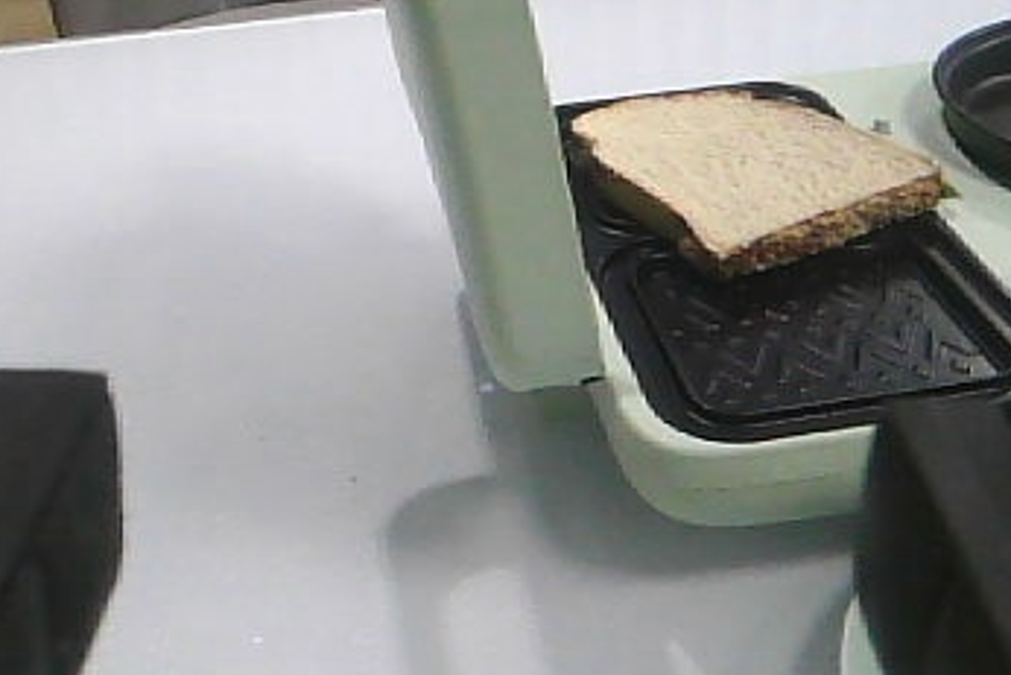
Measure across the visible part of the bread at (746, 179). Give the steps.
Physical size ≈ 12.1 cm
Opposite edges: (608, 195), (924, 160)
Size in pixels = √((924 − 608)² + (195 − 160)²) = 318 px
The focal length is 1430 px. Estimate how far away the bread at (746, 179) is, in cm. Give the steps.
Distance = focal length × physical size / size in pixels = 1430 × 12.1 / 318 = 54.4 cm
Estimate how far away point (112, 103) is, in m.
0.818
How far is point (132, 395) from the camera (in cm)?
56.7
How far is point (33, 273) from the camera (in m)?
0.655
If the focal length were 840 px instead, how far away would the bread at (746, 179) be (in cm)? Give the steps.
Distance = focal length × physical size / size in pixels = 840 × 12.1 / 318 = 32.0 cm
